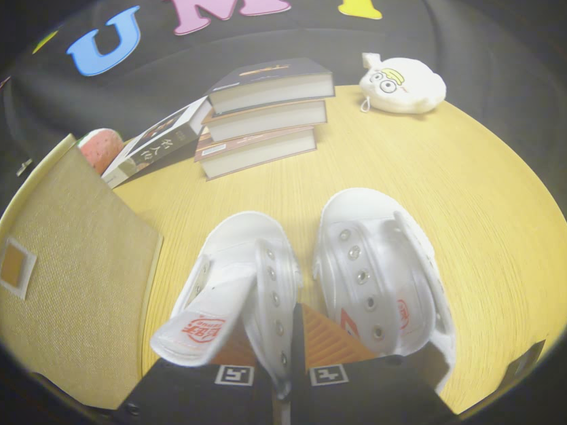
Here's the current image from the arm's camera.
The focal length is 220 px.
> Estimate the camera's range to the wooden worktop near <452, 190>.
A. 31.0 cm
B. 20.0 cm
B
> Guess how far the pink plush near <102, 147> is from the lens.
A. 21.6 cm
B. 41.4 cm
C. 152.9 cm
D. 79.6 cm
B
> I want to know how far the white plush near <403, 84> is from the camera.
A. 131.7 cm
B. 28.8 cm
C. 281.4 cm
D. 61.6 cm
B
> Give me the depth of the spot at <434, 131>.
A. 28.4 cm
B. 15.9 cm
A
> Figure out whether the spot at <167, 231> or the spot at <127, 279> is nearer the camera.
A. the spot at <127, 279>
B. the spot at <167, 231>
A
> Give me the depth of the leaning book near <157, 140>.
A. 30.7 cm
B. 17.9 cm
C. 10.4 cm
A
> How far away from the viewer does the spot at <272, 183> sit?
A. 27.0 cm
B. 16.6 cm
A
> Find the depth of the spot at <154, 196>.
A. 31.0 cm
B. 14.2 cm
A
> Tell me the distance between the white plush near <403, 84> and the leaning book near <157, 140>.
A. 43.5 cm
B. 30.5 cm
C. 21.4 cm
A
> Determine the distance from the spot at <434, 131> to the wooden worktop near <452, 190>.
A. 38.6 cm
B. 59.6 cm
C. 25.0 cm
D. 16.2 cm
D
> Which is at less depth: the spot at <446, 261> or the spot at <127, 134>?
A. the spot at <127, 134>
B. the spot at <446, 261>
B
